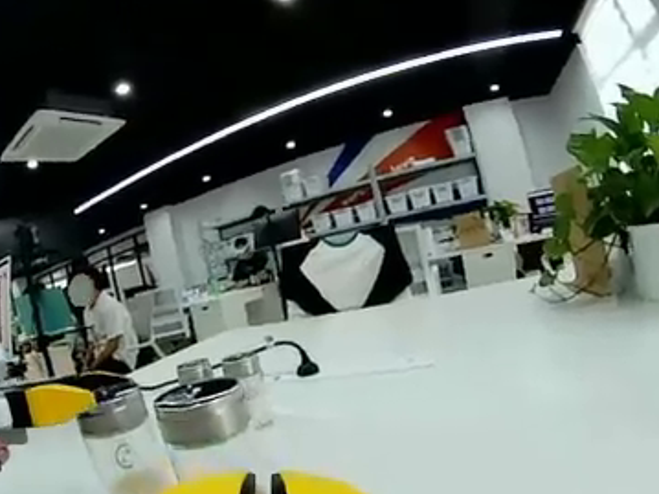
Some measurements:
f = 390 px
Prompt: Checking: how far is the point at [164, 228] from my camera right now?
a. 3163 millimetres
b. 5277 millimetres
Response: b.

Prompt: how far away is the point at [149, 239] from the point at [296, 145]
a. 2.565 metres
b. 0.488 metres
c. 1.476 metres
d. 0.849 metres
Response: a.

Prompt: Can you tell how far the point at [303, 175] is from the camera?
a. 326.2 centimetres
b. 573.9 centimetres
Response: b.

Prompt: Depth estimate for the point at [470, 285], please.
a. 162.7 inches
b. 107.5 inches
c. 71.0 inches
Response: b.

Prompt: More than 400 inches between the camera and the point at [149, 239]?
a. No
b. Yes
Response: a.

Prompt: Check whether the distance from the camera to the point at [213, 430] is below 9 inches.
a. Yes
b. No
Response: a.

